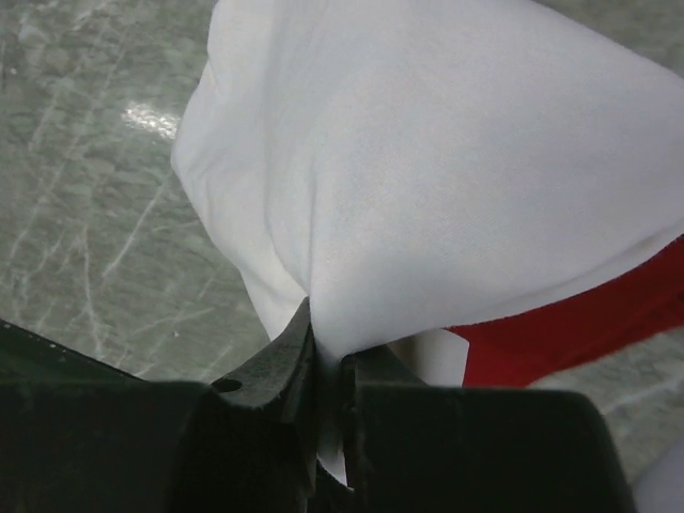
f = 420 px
Find the depth of the spot at (466,398). In metres, please.
0.033 m or so.
Give me the depth of the spot at (164,79). In metres, please.
Its depth is about 0.299 m.
What's the straight distance from the spot at (164,79) over to the spot at (74,294) in metres?
About 0.230 m, straight-line.
Where along the depth axis is the spot at (74,294), counting from the camera in metres?
Depth: 0.396 m.
By how much does the camera's distance to the spot at (16,154) exceed its distance to the spot at (425,304) in metres?
Around 0.237 m, I think.
what depth is the spot at (207,241) at
In metres, please.
Depth: 0.345 m.
